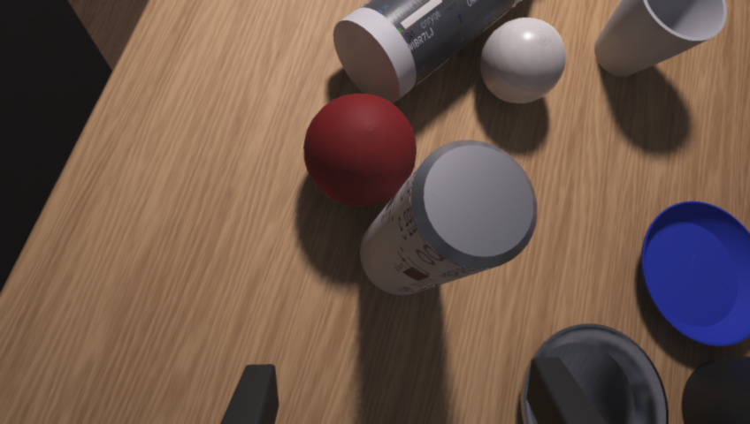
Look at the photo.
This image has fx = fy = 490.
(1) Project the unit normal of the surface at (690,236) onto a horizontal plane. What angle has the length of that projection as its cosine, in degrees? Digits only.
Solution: 90
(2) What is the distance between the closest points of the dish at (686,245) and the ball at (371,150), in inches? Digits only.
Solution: 6.7
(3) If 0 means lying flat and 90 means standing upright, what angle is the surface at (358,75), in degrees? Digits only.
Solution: 90
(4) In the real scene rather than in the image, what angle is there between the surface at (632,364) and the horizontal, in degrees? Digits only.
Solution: 50
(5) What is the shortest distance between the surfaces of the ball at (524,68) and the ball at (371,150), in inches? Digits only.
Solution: 3.0
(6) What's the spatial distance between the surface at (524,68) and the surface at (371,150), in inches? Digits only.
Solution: 5.0
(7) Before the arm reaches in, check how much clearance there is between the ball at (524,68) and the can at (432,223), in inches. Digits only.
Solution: 4.0
